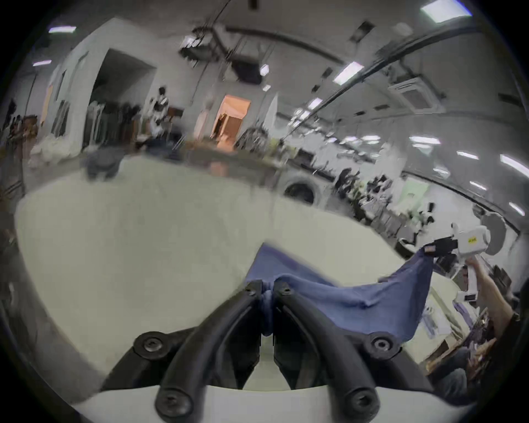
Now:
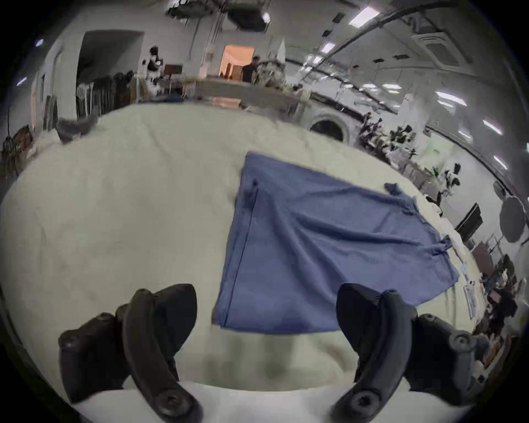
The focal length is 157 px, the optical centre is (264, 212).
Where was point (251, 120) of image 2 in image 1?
[233, 191]
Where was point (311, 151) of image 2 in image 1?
[272, 218]
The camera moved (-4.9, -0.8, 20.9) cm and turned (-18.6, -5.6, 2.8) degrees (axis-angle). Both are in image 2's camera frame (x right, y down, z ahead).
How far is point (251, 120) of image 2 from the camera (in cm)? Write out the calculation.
Match in image 1: (233, 191)
Lens distortion: too large to triangulate
Depth ≈ 52.9 cm
